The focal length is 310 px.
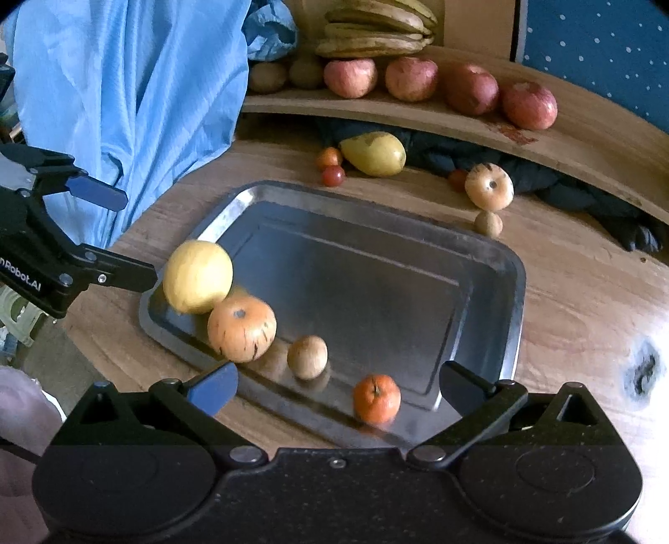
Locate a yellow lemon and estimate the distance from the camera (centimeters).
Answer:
(197, 276), 21.7 centimeters

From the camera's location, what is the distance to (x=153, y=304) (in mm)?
246

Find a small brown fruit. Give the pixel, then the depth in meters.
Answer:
(307, 357), 0.197 meters

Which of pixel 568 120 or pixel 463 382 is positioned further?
pixel 568 120

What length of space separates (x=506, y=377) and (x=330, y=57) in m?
0.387

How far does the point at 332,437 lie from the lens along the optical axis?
0.173m

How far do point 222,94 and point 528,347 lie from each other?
44.7cm

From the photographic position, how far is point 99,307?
0.856 ft

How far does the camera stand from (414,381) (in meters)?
0.203

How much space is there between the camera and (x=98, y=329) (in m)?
0.245

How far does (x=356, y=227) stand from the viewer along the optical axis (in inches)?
11.48

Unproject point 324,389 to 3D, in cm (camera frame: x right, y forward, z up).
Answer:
(-0.9, 20.4, -6.8)

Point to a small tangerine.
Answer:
(376,398)

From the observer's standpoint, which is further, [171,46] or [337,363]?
[171,46]

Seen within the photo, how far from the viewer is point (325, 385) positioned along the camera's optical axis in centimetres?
20.6

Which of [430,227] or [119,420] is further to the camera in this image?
[430,227]

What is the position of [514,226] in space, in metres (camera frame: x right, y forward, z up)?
(0.180, 0.282, 0.065)

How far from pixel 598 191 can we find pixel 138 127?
0.546m

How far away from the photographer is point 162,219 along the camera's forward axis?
33.1 centimetres

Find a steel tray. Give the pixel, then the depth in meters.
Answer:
[514, 293], 0.222 meters

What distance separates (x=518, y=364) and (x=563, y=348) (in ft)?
0.158

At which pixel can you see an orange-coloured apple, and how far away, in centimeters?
[241, 329], 19.4 centimeters
